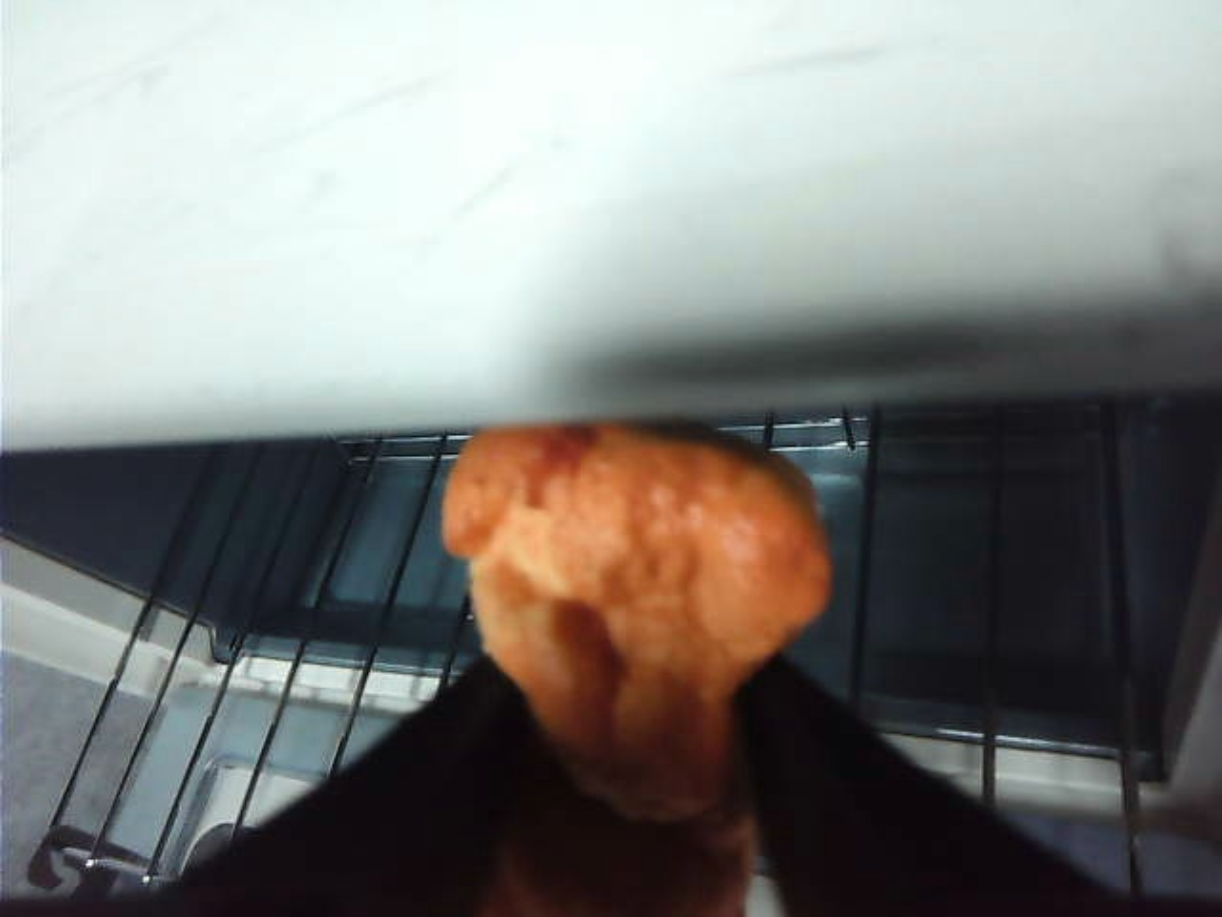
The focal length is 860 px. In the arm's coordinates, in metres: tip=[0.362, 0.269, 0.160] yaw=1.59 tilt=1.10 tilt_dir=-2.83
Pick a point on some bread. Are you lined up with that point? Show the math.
Bread: at (652, 558)
Going straight down, the gripper lands at: (633, 662)
Gap right in the image ≈ 0.017 m
Gap up in the image ≈ -0.002 m
Image right, in the arm's axes = (cos(yaw), sin(yaw)) = (cos(1.59), sin(1.59)) = (-0.019, 1.000)
Image up, in the arm's axes = (-sin(yaw), cos(yaw)) = (-1.000, -0.019)
Move = gap right · image right + gap up · image up = 0.017 · (-0.019, 1.000) + (-0.002) · (-1.000, -0.019) = (0.002, 0.017) m
Target = tip + move = (0.362, 0.269) + (0.002, 0.017) = (0.364, 0.286) m
Distance to move = √(0.002² + 0.017²) = 0.017 m
Lined up (within 0.02 m)? 0.017 < 0.02, so yes
